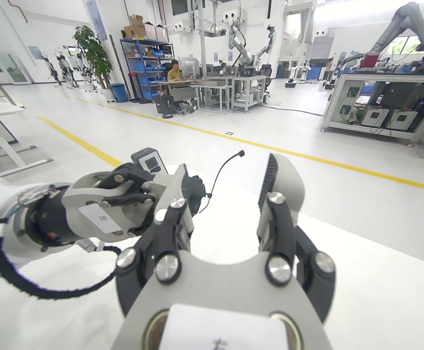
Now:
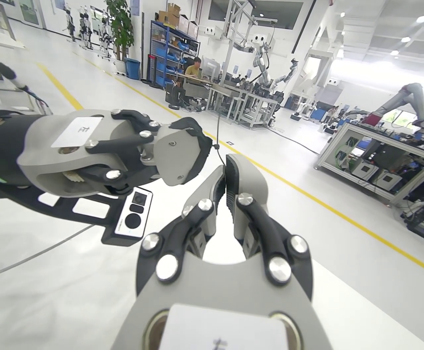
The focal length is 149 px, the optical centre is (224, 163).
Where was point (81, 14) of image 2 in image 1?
[58, 57]
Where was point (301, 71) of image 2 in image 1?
[283, 33]
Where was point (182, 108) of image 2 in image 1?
[175, 114]
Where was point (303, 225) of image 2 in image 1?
[322, 192]
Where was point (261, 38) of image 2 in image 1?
[232, 14]
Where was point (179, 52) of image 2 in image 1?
[156, 61]
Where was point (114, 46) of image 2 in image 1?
[96, 76]
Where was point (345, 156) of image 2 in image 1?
[351, 109]
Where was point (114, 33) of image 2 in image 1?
[92, 64]
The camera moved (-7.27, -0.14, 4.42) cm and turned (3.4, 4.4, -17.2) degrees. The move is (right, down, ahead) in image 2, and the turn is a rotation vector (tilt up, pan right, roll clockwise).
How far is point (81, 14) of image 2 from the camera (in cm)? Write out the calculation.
Match in image 1: (58, 57)
Lens distortion: small
Corrected for the turn = (58, 57) rotated by (-3.4, -4.4, 17.2) degrees = (80, 15)
Disparity in x = 80 − 81 = -1 px, too small to triangulate
Depth ≈ 457.9 cm
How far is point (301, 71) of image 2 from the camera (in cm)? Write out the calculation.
Match in image 1: (283, 33)
Lens distortion: small
Corrected for the turn = (283, 33) rotated by (-3.4, -4.4, 17.2) degrees = (299, 71)
Disparity in x = 299 − 301 = -2 px, too small to triangulate
Depth ≈ 549.8 cm
